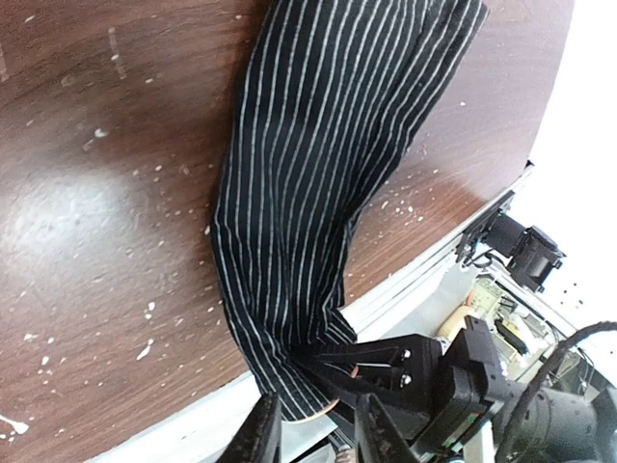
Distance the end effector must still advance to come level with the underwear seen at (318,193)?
Approx. 0.095 metres.
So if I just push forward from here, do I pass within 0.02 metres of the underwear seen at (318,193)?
No.
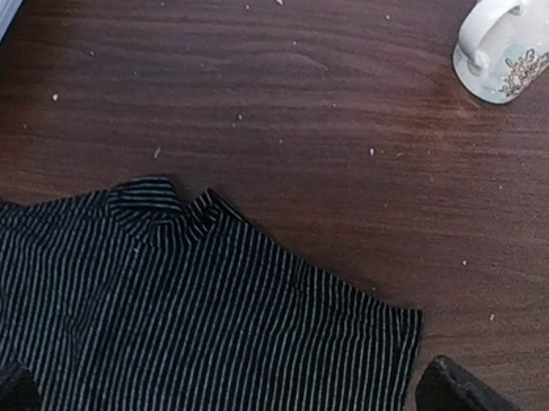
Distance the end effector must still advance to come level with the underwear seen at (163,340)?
Approx. 0.139 metres.
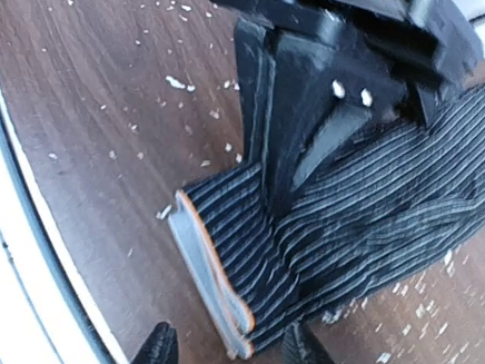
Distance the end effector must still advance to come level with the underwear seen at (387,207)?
Approx. 0.086 metres.
